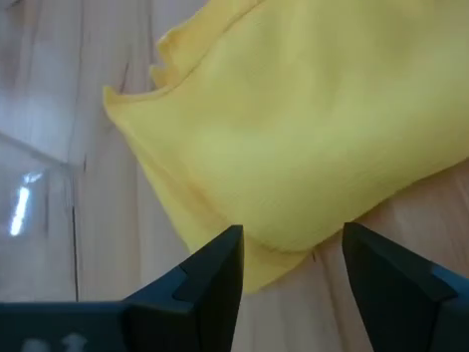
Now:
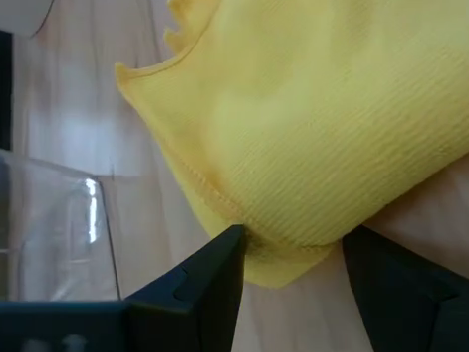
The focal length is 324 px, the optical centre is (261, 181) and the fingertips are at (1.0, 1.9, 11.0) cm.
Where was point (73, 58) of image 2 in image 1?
[53, 43]
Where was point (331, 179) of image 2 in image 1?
[310, 199]
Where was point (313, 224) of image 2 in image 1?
[291, 233]
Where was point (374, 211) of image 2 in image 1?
[342, 226]
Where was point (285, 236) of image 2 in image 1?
[266, 242]
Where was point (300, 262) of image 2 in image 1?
[278, 266]
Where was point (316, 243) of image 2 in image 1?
[293, 249]
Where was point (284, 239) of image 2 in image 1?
[264, 244]
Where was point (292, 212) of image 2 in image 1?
[273, 223]
